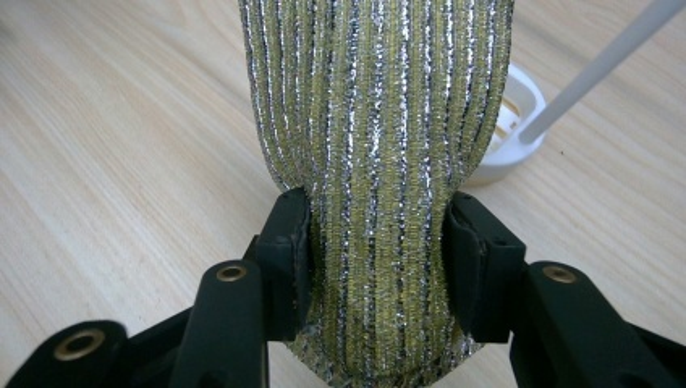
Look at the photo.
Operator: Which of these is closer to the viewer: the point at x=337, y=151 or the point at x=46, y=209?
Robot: The point at x=337, y=151
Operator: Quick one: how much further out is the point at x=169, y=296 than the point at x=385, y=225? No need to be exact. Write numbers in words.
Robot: Four inches
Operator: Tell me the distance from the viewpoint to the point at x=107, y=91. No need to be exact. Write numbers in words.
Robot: Eight inches
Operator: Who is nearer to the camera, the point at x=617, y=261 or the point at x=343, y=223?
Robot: The point at x=343, y=223
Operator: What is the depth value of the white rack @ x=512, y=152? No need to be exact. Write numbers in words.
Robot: Six inches
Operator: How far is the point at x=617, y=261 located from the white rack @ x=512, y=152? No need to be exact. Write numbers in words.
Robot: Three inches
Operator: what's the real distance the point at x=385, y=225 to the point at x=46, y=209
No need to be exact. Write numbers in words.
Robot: Eight inches
